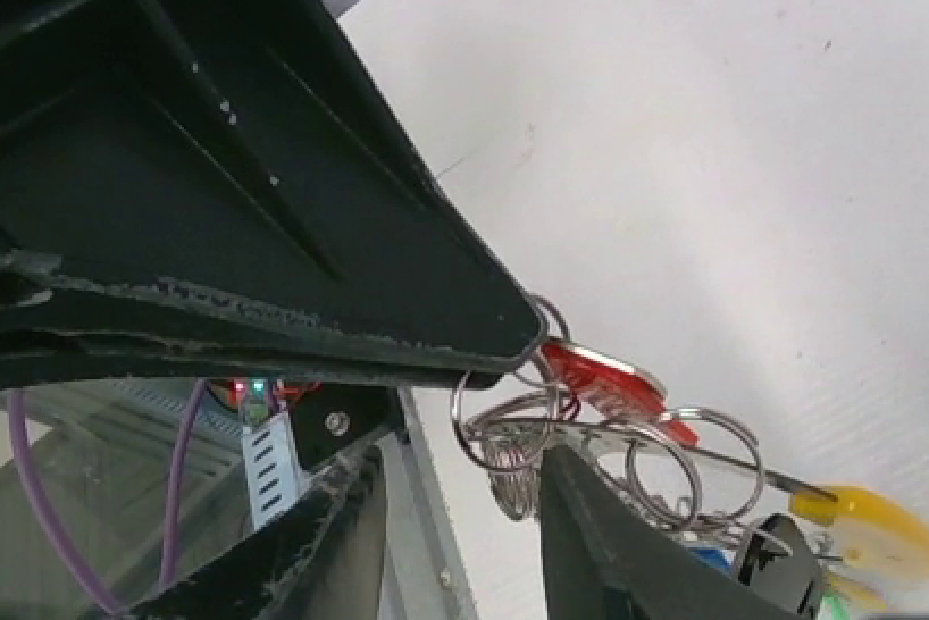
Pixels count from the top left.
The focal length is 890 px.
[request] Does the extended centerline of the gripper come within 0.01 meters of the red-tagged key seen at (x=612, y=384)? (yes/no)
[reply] No.
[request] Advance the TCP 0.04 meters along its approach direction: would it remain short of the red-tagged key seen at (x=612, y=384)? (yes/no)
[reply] No.
